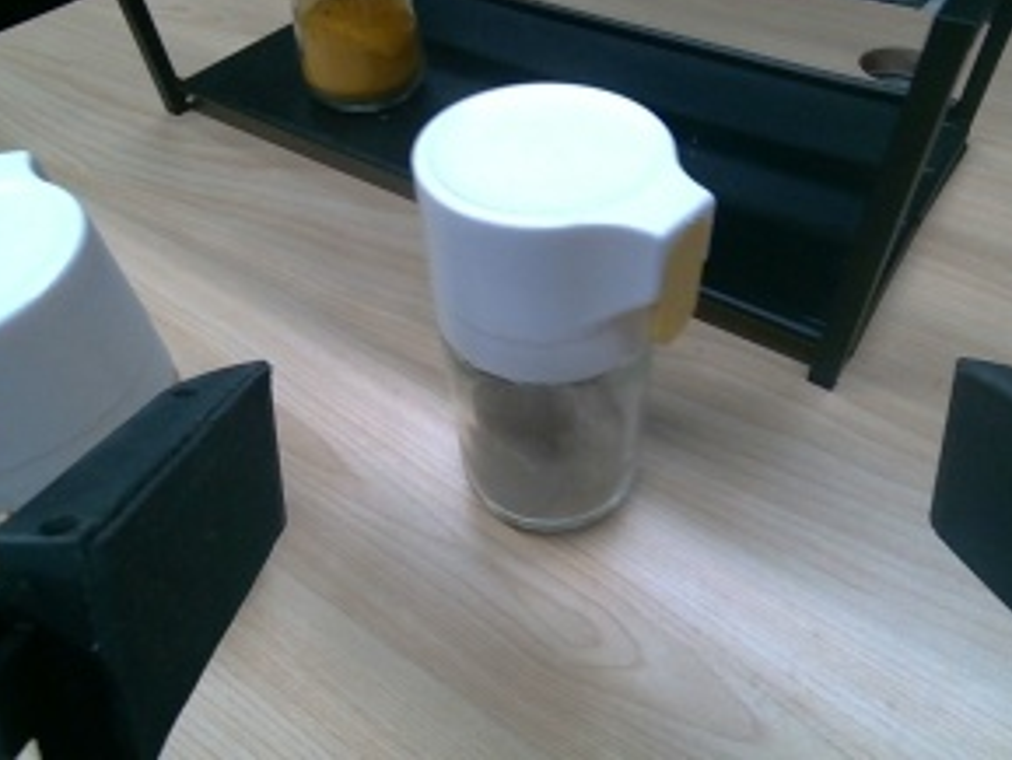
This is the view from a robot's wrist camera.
The real width of the white-lidded jar at (565, 208) is roughly 0.064m.
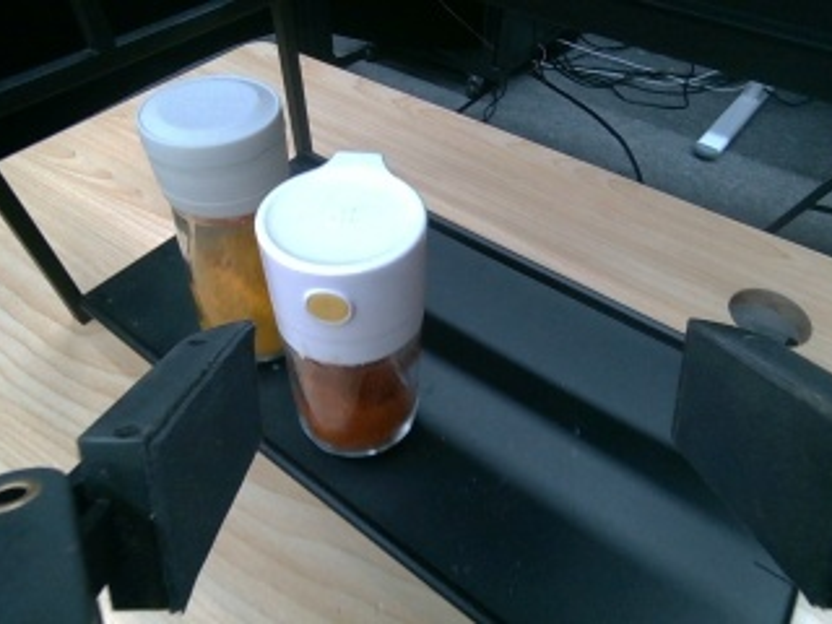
The real width of the white-capped jar at (341, 219) is roughly 0.052m.
